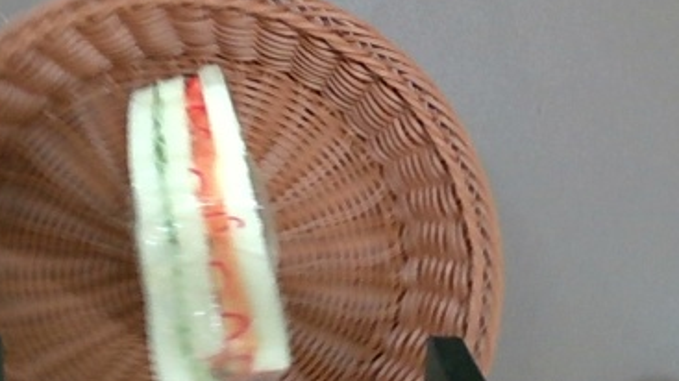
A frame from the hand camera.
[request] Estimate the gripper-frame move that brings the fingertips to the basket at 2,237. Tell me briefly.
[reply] Move 125 millimeters left, 41 millimeters down and 198 millimeters forward.
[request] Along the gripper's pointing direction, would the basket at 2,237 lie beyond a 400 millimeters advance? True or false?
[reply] False
